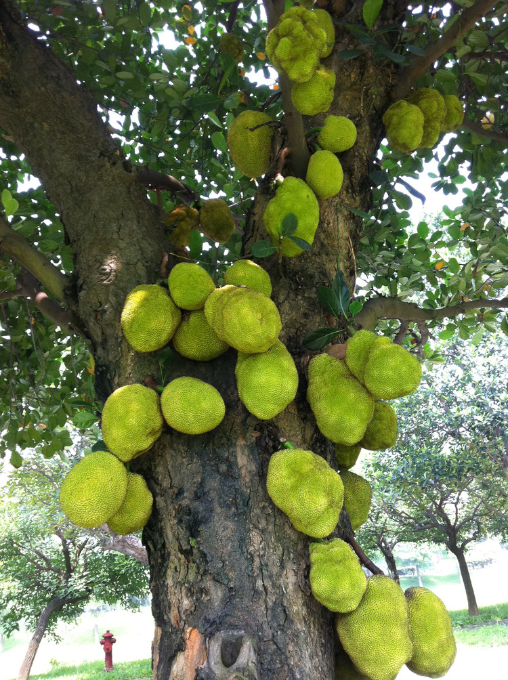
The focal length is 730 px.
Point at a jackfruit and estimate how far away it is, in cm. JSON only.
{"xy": [305, 491], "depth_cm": 240.5}
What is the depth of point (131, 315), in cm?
266.2
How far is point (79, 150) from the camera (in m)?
3.13
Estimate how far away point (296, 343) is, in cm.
283.4
